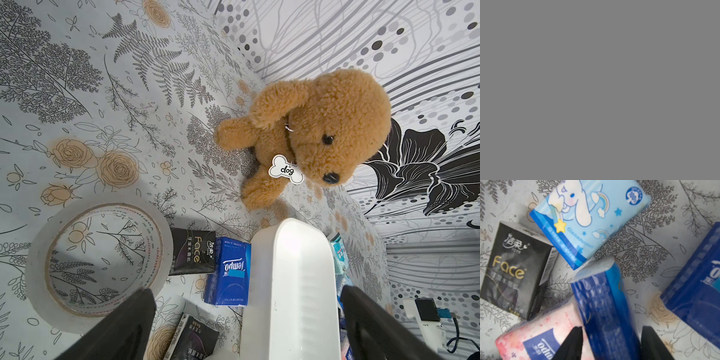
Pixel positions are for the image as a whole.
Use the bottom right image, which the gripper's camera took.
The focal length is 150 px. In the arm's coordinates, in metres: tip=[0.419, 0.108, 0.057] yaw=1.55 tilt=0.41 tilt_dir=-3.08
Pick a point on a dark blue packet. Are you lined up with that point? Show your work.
Dark blue packet: at (604, 300)
Spot straight below the gripper: (612, 334)
Gap right in the image ≈ -0.005 m
Gap up in the image ≈ 0.027 m
Image right, in the arm's axes = (cos(yaw), sin(yaw)) = (cos(1.55), sin(1.55)) = (0.021, 1.000)
Image up, in the arm's axes = (-sin(yaw), cos(yaw)) = (-1.000, 0.021)
Move = gap right * image right + gap up * image up = -0.005 * (0.021, 1.000) + 0.027 * (-1.000, 0.021) = (-0.027, -0.004) m
Target = tip + move = (0.419, 0.108) + (-0.027, -0.004) = (0.392, 0.104) m
Distance to move = sqrt((-0.027)^2 + (-0.004)^2) = 0.027 m
Lined up (within 0.02 m)? 0.027 >= 0.02, so no
